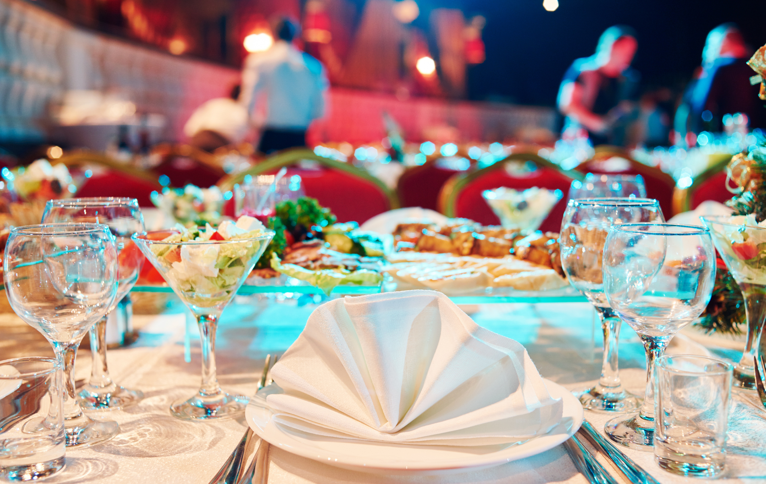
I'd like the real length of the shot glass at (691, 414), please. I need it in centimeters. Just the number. 7.8
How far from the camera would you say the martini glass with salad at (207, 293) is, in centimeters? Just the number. 66.6
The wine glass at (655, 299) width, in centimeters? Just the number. 7.2
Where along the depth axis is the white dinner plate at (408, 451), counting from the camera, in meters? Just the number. 0.550
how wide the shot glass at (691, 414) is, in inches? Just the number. 1.9
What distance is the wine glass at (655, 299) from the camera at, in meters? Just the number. 0.595
